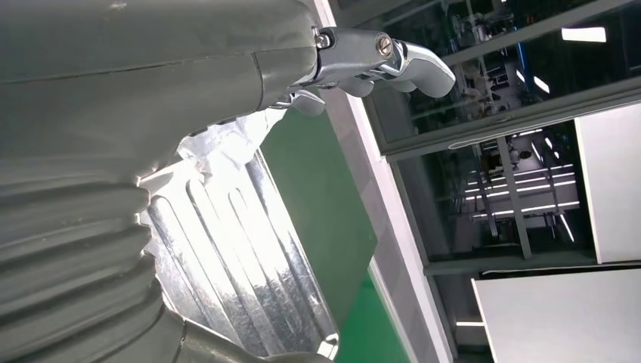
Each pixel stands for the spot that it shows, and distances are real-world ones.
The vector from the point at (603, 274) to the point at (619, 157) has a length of 99 cm.
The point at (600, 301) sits 275 cm from the camera.
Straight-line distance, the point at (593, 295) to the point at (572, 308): 21 cm.
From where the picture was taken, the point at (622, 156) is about 244 cm away.
